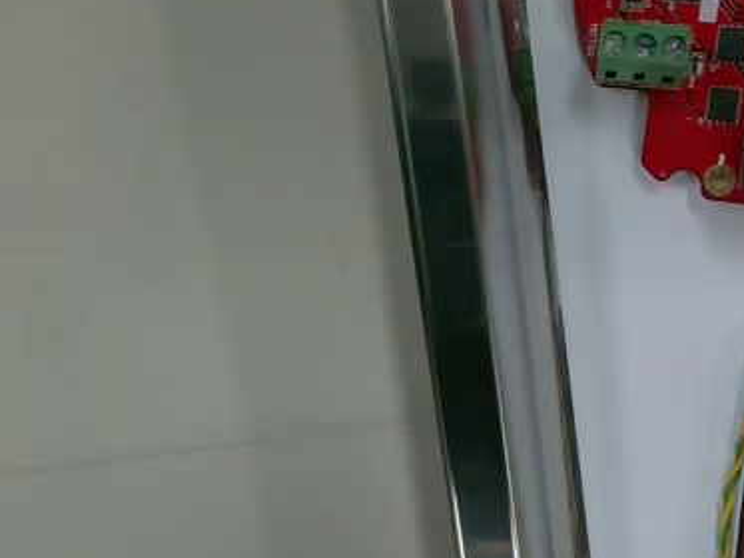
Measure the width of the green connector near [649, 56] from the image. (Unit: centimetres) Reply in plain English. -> In reality, the green connector near [649, 56] is 1.1 cm wide.
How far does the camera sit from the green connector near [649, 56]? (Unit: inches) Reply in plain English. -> From where the picture was taken, the green connector near [649, 56] is about 5.4 in away.
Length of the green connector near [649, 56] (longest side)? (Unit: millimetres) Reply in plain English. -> Tip to tip, the green connector near [649, 56] measures about 16 mm.
